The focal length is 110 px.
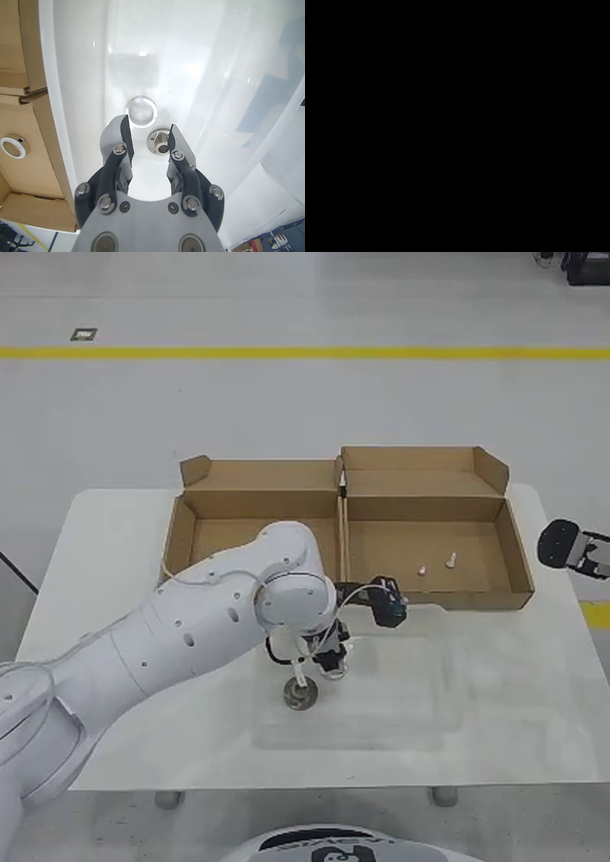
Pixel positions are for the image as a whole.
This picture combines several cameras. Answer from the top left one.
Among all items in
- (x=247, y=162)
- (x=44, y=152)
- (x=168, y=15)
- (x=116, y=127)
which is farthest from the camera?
(x=247, y=162)

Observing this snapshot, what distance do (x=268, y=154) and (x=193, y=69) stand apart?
0.894ft

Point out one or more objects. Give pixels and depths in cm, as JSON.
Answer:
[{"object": "flanged hub", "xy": [159, 145], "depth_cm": 18.9}]

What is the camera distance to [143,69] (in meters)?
0.15

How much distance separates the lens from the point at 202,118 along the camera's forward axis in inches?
7.79

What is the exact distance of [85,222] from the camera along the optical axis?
0.170ft

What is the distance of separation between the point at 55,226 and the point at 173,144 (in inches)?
13.75

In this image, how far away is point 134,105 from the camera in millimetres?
176

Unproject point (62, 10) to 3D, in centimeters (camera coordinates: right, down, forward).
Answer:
(-10.0, -13.6, 11.6)

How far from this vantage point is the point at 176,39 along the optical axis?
0.461 ft

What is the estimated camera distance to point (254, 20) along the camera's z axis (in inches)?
5.16

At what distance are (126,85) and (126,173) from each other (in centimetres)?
12.3

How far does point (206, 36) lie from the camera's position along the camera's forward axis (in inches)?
5.52

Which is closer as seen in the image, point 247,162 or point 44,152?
point 44,152

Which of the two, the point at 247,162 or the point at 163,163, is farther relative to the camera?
the point at 247,162

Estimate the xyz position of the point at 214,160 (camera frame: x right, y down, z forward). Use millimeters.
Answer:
(147, 73, 251)

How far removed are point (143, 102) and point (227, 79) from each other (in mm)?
133

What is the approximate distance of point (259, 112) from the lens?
200 mm
